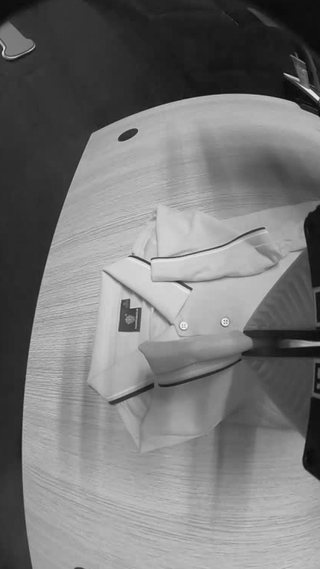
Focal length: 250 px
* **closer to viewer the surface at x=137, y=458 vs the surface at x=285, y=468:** surface at x=285, y=468
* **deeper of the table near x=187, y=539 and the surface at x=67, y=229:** surface at x=67, y=229
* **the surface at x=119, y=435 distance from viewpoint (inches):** 9.0
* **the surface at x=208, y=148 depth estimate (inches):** 14.4
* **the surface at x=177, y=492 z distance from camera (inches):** 6.9
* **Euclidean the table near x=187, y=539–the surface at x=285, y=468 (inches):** 5.4
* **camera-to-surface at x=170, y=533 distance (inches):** 5.9
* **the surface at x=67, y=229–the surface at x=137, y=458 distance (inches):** 15.6
